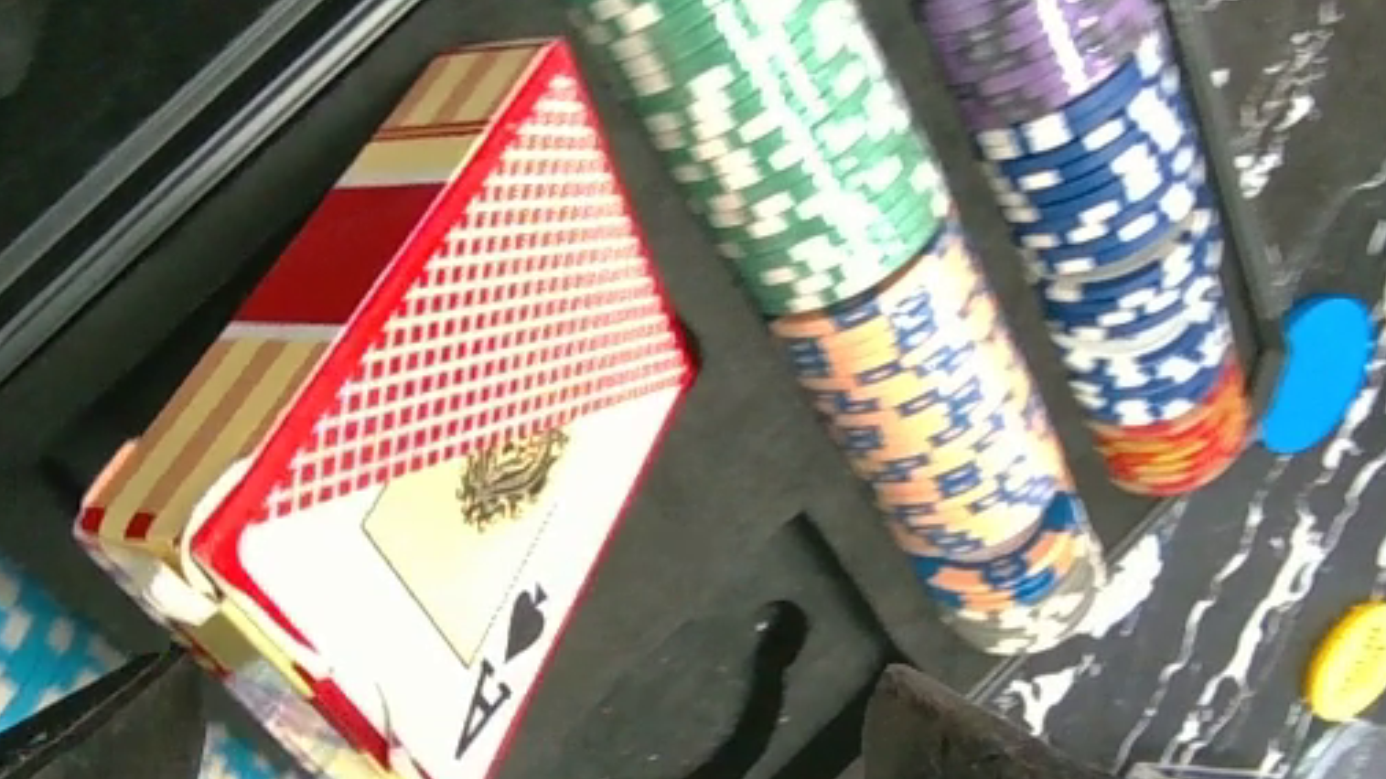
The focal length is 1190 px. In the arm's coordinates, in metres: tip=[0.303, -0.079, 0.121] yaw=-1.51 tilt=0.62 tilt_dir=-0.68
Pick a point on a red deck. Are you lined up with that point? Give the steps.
Red deck: pixel (429, 382)
Where the gripper would land if lowered straight down: (484, 624)
Offset right in the picture ≈ -0.004 m
Offset up in the picture ≈ 0.033 m
Picture right, in the arm's axes = (cos(yaw), sin(yaw)) = (cos(-1.51), sin(-1.51)) = (0.061, -0.998)
Picture up, in the arm's axes = (-sin(yaw), cos(yaw)) = (0.998, 0.061)
Move = offset right × picture right + offset up × picture up = -0.004 × (0.061, -0.998) + 0.033 × (0.998, 0.061) = (0.033, 0.006) m
Target = tip + move = (0.303, -0.079) + (0.033, 0.006) = (0.336, -0.073) m
Distance to move = √(0.033² + 0.006²) = 0.034 m
Lined up (within 0.02 m)? 0.034 ≥ 0.02, so no
